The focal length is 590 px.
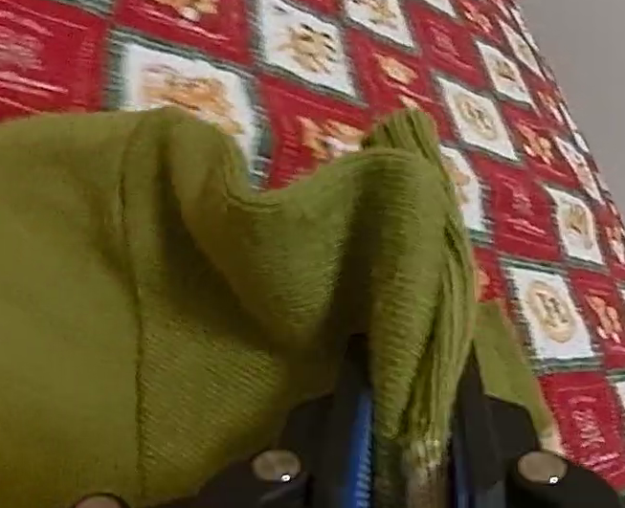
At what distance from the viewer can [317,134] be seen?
33.5cm

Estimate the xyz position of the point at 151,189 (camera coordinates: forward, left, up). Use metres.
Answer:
(0.165, 0.047, 0.018)

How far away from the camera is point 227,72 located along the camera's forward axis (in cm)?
32.3

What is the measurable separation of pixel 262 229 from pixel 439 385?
0.055m

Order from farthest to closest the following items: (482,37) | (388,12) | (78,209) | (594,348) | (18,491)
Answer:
(482,37) → (388,12) → (594,348) → (78,209) → (18,491)

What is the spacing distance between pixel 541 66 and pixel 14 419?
30.02 inches

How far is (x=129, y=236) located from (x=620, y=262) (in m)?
0.547

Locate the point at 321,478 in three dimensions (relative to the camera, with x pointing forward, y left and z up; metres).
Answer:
(0.084, 0.000, -0.034)

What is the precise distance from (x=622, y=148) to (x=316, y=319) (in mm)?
1215

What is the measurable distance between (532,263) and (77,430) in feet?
1.212

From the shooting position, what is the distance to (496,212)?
42.7 cm

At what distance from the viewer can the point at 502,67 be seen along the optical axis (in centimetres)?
59.8

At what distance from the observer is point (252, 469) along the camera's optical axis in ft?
0.276

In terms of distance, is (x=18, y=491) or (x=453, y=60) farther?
(x=453, y=60)

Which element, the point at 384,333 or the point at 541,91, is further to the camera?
the point at 541,91

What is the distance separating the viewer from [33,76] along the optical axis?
0.239 metres

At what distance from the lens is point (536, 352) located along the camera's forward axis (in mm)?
377

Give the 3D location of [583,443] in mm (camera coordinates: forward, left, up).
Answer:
(360, -182, -136)

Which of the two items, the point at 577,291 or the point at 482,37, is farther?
the point at 482,37

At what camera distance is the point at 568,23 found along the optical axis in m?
1.229

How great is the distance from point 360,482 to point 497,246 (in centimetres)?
35.3

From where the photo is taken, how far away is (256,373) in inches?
5.77

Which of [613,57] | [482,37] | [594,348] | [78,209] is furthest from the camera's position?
[613,57]
